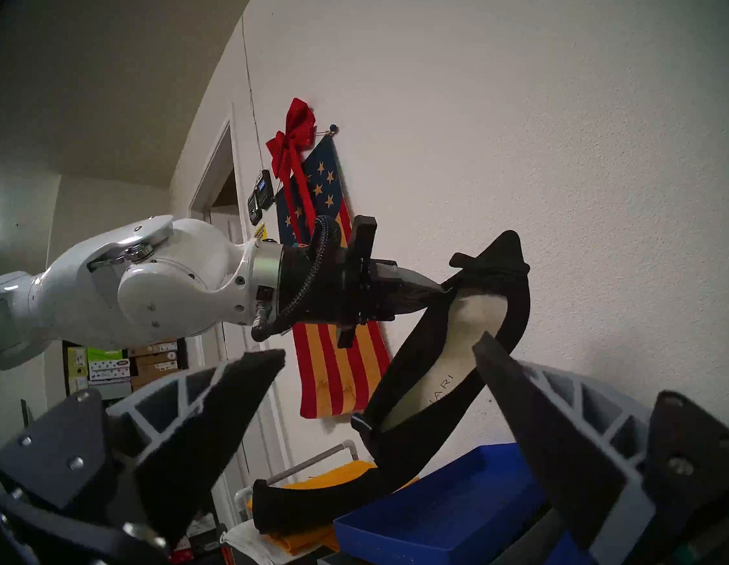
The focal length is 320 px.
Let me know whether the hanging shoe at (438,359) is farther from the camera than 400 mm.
no
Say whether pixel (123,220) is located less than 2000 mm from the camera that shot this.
no
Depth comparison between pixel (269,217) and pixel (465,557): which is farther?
Of the two, pixel (269,217) and pixel (465,557), the farther is pixel (269,217).
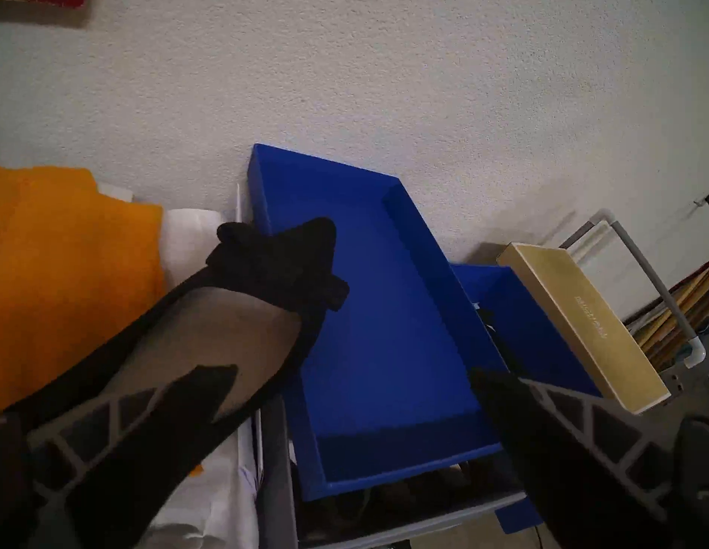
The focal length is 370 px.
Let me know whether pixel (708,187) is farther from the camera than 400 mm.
yes
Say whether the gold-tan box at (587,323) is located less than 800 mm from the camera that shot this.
yes
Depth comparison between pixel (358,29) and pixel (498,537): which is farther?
Of the two, pixel (358,29) and pixel (498,537), the farther is pixel (498,537).
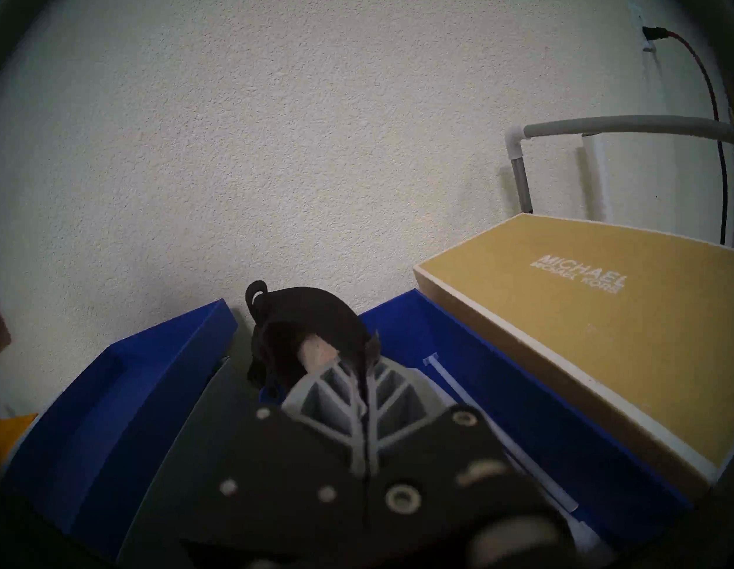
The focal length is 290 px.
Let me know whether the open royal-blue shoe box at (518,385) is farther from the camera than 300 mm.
no
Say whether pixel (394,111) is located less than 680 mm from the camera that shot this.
yes
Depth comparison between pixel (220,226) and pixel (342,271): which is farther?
Of the two, pixel (220,226) and pixel (342,271), the farther is pixel (342,271).
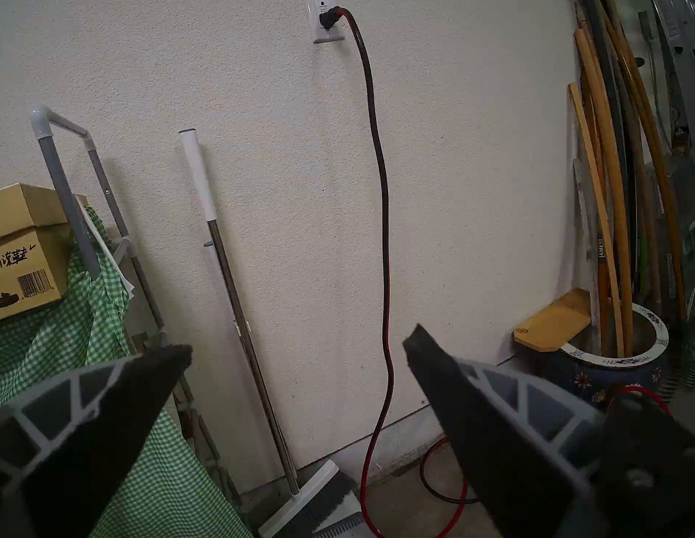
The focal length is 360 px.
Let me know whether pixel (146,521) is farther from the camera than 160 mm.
yes
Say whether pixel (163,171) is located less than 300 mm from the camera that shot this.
no
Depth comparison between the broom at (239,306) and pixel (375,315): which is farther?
Of the two, the broom at (239,306) and pixel (375,315), the farther is pixel (375,315).
